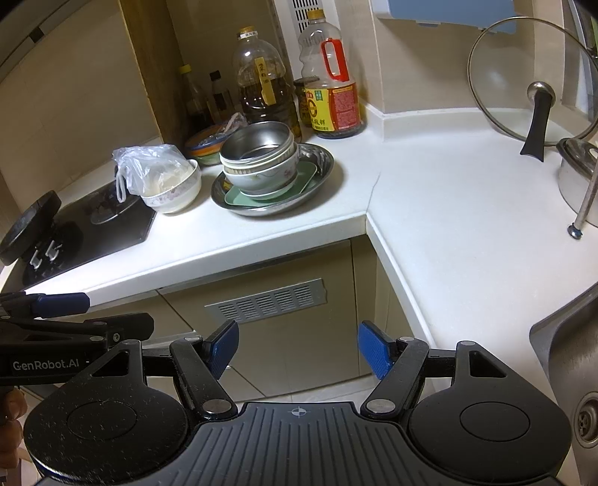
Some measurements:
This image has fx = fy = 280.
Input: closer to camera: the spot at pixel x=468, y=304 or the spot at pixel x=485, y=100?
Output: The spot at pixel x=468, y=304
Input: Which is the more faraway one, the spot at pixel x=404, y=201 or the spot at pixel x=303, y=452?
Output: The spot at pixel x=404, y=201
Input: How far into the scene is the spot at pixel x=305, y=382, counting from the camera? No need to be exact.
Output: Approximately 83 centimeters
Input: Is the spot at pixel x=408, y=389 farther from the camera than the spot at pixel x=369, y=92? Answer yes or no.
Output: No
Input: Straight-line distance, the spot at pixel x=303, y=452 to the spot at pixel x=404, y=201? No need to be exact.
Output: Approximately 39 centimeters
